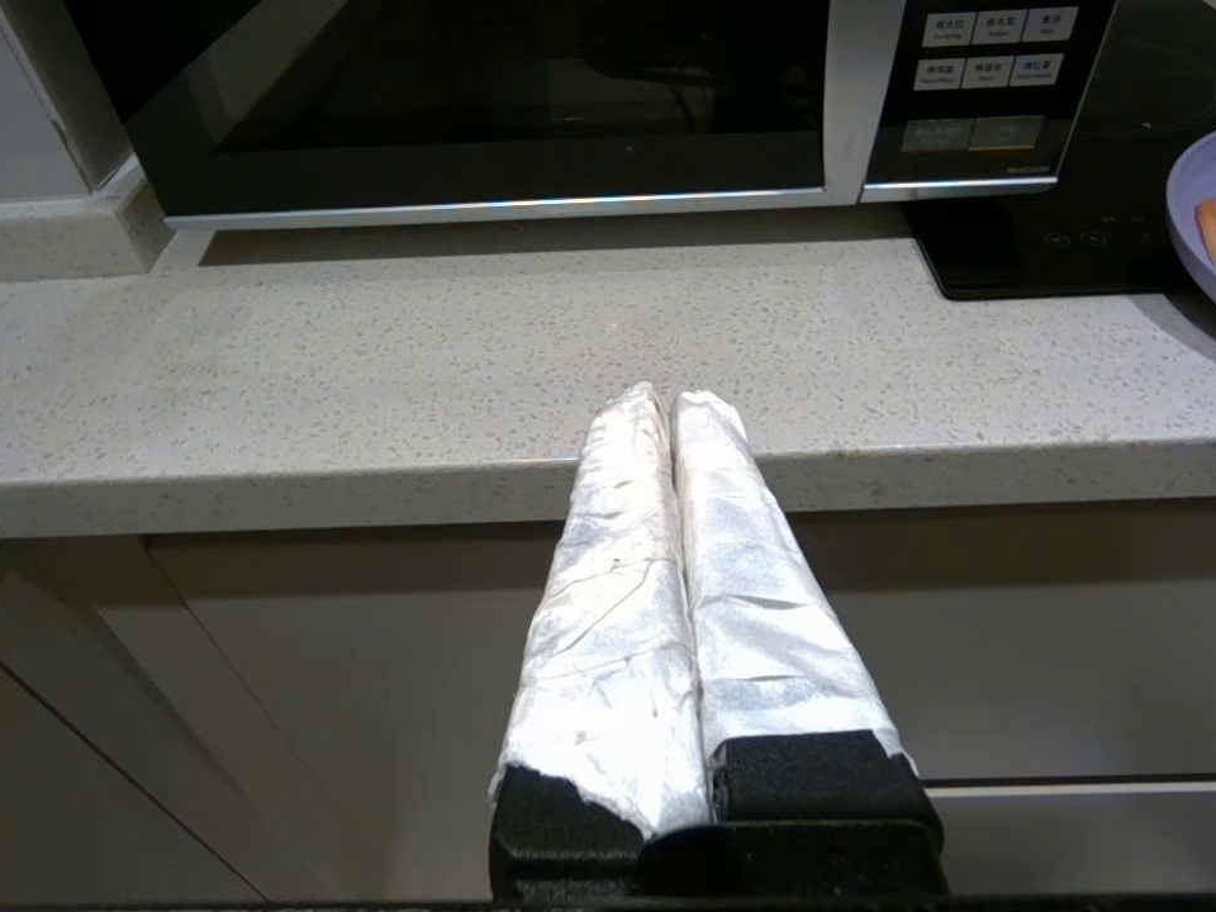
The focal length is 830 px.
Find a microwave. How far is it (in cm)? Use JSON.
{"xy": [322, 112], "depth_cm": 41.7}
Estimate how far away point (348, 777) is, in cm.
64.7
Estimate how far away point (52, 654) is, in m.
0.472
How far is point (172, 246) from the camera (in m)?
0.516
